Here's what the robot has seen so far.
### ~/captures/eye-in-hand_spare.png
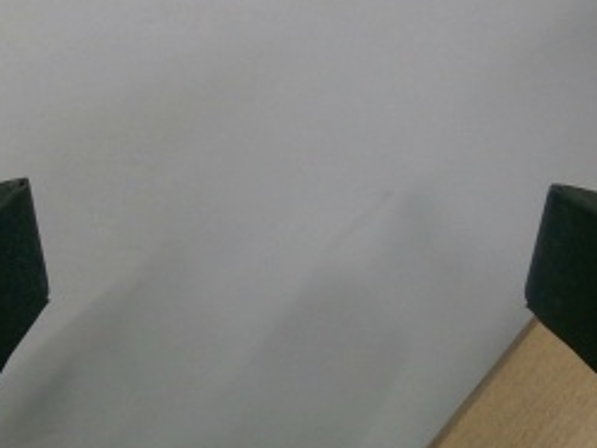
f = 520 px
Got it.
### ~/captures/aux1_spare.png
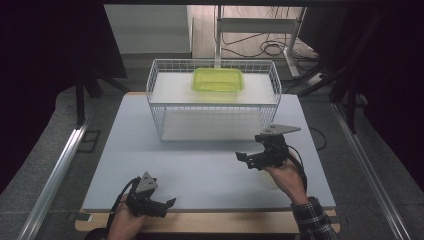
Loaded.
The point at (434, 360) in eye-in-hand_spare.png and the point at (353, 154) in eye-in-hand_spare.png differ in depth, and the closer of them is the point at (434, 360) in eye-in-hand_spare.png.
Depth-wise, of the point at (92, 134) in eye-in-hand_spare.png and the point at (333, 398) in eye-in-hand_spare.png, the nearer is the point at (333, 398) in eye-in-hand_spare.png.
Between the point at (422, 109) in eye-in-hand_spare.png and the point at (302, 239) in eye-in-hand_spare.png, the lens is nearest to the point at (302, 239) in eye-in-hand_spare.png.
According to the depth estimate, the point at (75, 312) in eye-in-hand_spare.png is 116 mm from the camera.
